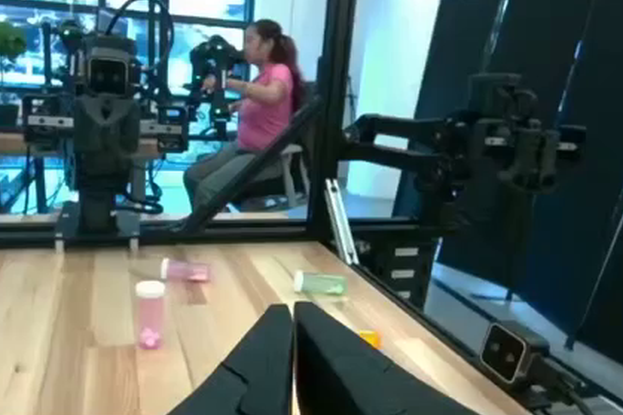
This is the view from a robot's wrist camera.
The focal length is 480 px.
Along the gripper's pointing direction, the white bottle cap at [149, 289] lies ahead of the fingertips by 31.6 cm.
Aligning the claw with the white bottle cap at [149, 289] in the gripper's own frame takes 10.2 cm to the left and 14.3 cm down.
